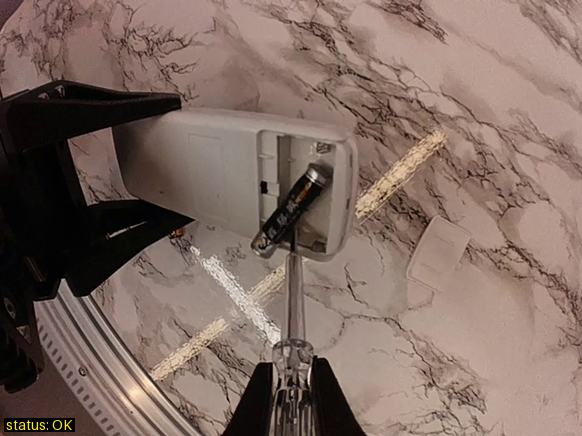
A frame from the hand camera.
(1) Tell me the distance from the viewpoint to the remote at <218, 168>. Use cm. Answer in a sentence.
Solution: It's roughly 12.3 cm from the lens.
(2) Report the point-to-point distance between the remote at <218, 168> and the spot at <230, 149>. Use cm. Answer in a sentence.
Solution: It's about 1.1 cm.
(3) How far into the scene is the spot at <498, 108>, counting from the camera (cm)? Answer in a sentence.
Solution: I'd say 19.3 cm.
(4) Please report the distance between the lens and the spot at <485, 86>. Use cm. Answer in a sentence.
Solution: It's about 19.5 cm away.
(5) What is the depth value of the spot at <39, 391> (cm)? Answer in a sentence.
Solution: It's 27.9 cm away.
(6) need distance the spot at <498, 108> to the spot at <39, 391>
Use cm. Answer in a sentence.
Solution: They're about 58.7 cm apart.
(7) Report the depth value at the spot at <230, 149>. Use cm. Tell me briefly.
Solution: 11.6 cm from the camera.
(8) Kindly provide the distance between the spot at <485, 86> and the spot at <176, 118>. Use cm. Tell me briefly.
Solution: Just about 22.2 cm.
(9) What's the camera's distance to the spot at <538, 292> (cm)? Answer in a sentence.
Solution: That's 18.6 cm.
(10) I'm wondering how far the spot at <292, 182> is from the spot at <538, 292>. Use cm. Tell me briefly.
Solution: About 22.2 cm.
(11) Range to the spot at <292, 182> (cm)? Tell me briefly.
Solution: About 11.9 cm.
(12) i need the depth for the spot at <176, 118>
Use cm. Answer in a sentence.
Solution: Its depth is about 12.3 cm.
